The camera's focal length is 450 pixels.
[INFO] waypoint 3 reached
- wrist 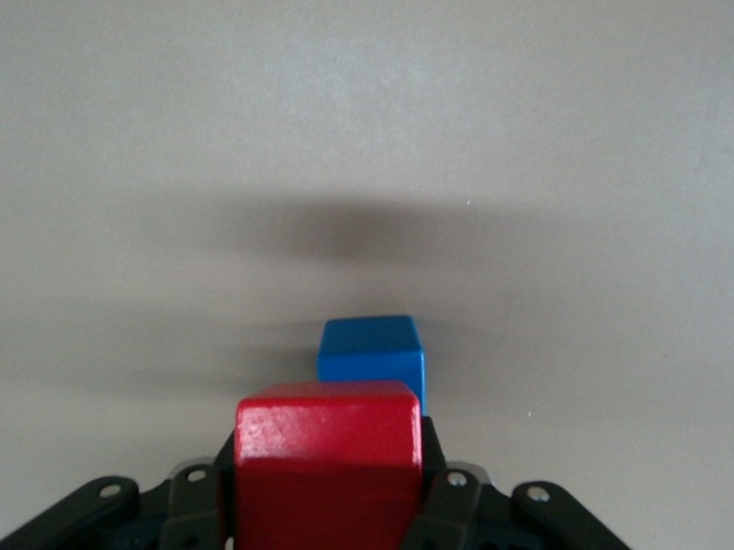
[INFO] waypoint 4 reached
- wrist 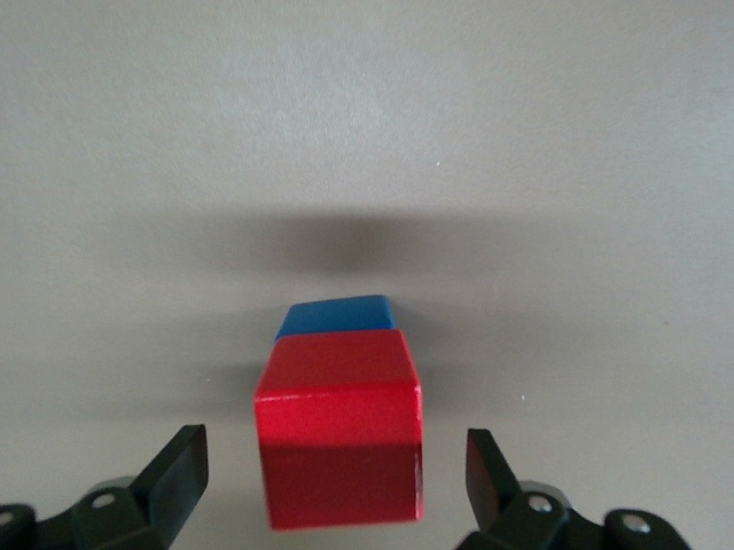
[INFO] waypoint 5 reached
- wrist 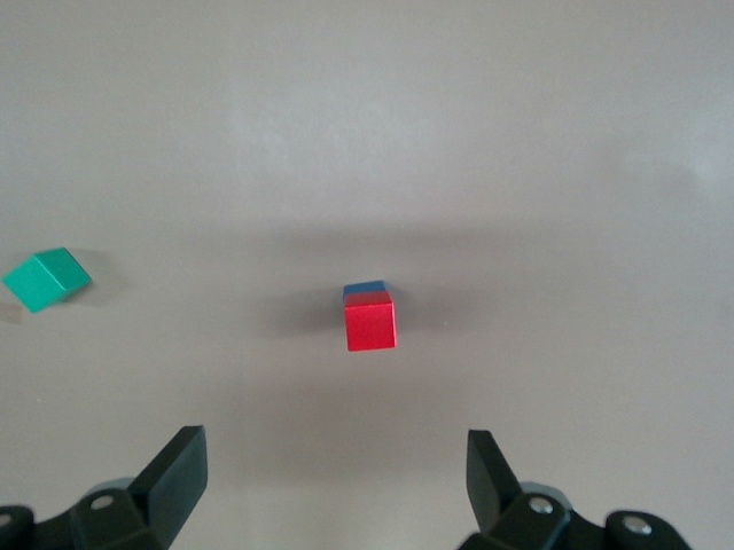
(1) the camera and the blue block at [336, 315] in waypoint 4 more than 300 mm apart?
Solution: No.
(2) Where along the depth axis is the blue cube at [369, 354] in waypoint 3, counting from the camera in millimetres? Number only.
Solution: 204
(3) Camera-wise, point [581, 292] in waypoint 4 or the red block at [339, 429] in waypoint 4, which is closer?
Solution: red block at [339, 429] in waypoint 4
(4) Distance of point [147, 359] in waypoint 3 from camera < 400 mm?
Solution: Yes.
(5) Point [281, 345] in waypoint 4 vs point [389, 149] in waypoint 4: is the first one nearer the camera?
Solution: Yes.
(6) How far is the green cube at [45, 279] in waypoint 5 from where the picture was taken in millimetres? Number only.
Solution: 472
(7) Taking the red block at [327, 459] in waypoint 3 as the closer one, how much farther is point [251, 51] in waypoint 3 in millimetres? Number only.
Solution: 91
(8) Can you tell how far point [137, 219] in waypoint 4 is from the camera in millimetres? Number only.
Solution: 209
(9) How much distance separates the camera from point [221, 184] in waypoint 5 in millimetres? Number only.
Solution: 505
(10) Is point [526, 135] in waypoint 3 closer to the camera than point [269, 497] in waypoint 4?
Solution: No.
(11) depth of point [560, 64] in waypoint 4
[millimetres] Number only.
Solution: 202
